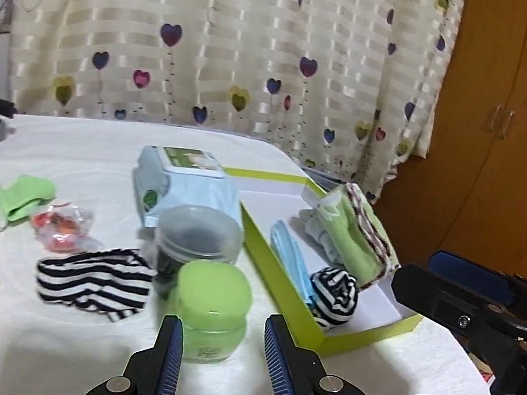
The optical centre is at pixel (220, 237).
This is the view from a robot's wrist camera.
Estimate where the green lid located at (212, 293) is relative to the camera in 3D, returning x, y, z in meters with axes x right, y down, z forward. -0.006, 0.031, 0.192
What translation vector, in meters, points from the camera to the black-and-white striped sock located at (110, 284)? Axes: x right, y down, z forward. -0.081, 0.030, 0.219
What translation vector, in meters, points from the camera to the wipes pack? Axes: x right, y down, z forward. -0.048, -0.060, 0.286
